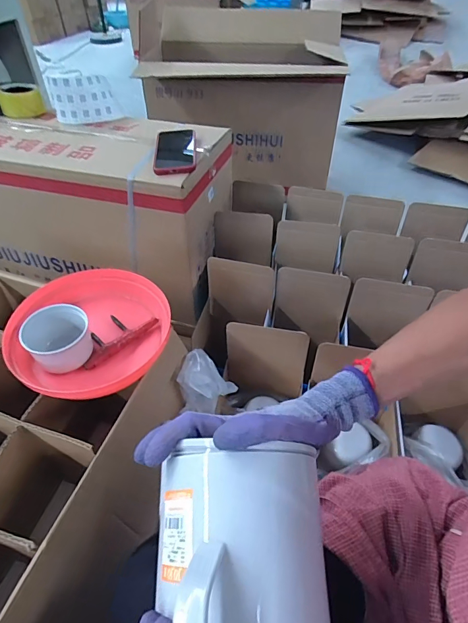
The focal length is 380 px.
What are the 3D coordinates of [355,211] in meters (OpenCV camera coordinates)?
(0.293, -0.242, 0.925)

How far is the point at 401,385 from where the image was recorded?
1.119 ft

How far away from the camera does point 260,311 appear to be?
2.657 ft

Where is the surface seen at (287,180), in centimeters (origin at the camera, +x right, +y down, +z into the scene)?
(23.8, -57.9, 169.7)

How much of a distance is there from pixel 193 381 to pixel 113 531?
227 millimetres

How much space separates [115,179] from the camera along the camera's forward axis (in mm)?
732

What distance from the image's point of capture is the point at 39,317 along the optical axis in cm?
55.3

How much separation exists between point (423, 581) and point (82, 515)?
1.207ft

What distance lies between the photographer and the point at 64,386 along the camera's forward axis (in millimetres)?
540

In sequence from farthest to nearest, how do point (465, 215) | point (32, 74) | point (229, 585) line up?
point (32, 74) → point (465, 215) → point (229, 585)

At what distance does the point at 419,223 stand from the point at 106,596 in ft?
3.036

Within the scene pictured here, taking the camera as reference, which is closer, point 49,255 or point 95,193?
point 95,193

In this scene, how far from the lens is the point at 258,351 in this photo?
658 mm

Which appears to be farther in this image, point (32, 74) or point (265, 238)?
point (32, 74)

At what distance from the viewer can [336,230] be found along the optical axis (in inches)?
33.19

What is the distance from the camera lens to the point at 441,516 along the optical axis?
418 millimetres

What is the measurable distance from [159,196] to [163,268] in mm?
208

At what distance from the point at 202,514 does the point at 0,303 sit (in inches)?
24.81

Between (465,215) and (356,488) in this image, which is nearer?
(356,488)

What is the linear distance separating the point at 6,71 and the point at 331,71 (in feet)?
5.576

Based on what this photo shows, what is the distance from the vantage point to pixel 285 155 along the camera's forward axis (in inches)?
62.27

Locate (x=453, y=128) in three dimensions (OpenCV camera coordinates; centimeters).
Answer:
(107.2, -89.2, 187.1)

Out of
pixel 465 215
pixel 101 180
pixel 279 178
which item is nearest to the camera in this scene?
pixel 101 180
